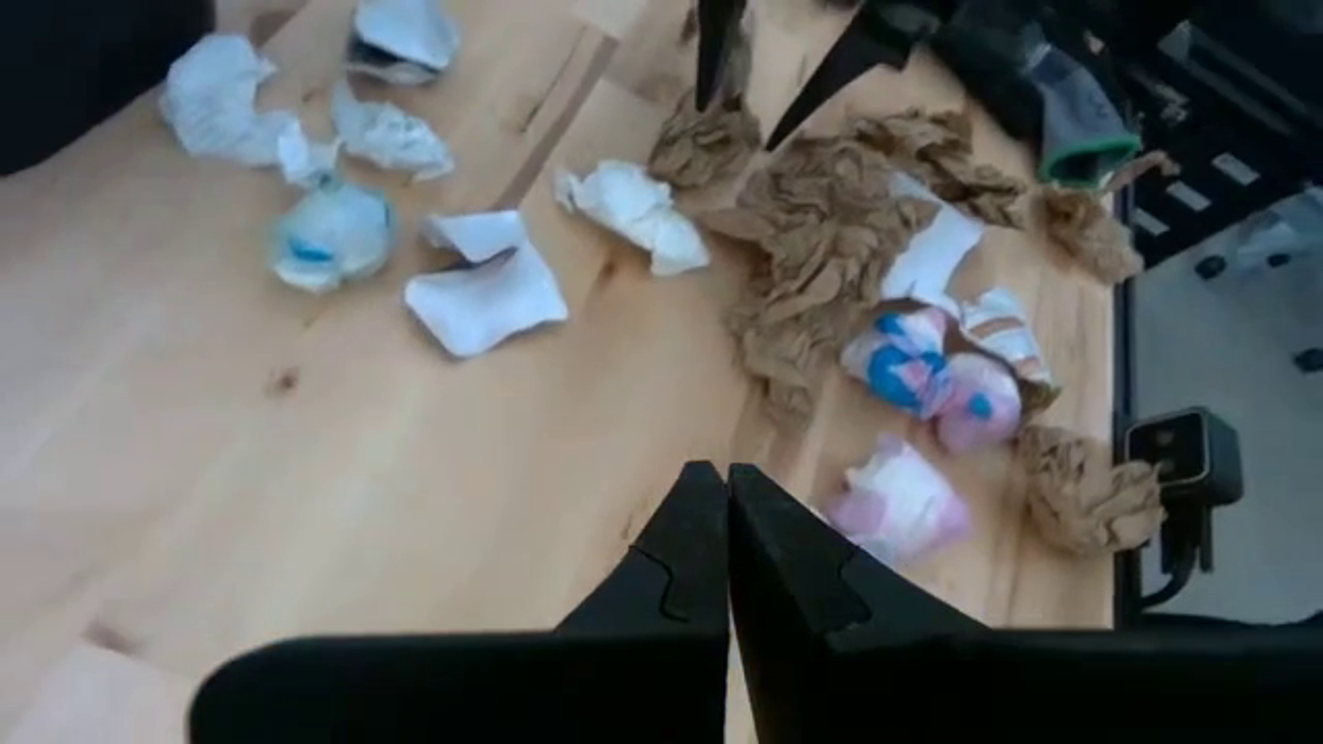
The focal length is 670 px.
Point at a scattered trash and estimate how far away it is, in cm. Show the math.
Pixel: (484, 300)
Edge pixels: (406, 304), (536, 252)
Apparent size = √((536 − 406)² + (304 − 252)²) = 140 px
Physical size ≈ 6.1 cm
Depth = focal length × physical size ÷ apparent size = 670 × 6.1 ÷ 140 = 29.2 cm
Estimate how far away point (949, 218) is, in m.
0.37
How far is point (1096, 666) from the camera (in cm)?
3.5
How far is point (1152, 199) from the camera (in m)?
0.70
